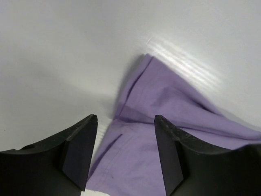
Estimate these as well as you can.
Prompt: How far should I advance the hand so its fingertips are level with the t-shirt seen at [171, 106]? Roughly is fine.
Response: 4 centimeters

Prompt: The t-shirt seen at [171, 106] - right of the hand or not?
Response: Yes

